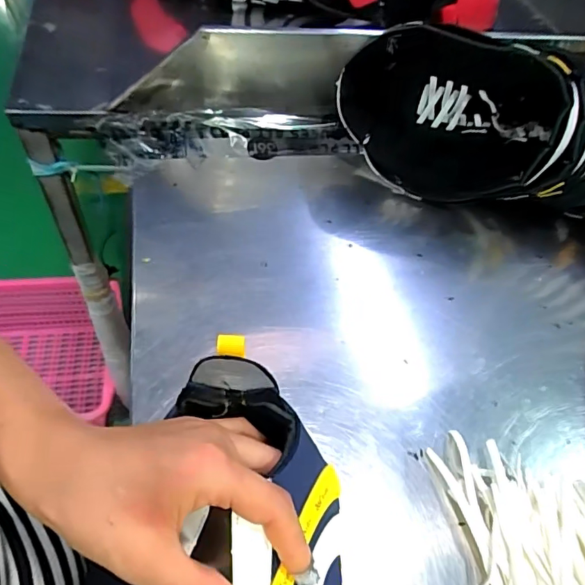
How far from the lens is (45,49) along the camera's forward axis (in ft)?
2.061

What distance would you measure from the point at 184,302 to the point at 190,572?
0.773ft

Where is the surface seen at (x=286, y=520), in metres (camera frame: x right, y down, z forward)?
(-0.003, 0.109, 0.224)

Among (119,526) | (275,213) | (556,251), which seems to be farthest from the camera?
(556,251)

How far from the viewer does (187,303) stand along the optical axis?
409mm

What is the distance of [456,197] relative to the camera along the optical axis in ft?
1.672

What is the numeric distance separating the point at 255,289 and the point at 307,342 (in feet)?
0.233

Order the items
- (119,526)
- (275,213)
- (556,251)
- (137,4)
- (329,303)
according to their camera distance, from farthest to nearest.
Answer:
(137,4), (556,251), (275,213), (329,303), (119,526)

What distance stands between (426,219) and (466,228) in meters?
0.043

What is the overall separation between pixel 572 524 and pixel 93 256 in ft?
2.214

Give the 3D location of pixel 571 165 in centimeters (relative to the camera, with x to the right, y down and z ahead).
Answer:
(26.6, -12.1, 45.2)

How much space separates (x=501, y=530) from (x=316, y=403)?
149mm

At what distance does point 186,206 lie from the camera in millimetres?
486

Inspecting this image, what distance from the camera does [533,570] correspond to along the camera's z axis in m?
0.289

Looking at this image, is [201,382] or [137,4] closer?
[201,382]

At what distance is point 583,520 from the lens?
0.985 ft

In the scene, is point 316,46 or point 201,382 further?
point 316,46

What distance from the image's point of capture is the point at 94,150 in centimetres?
57.3

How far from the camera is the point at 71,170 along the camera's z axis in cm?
59.4

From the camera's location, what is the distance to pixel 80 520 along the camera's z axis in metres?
0.206

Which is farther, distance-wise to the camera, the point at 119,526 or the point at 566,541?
the point at 566,541

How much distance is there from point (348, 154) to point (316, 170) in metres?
0.041

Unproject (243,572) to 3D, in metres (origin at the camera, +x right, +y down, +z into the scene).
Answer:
(-0.024, 0.136, 0.228)
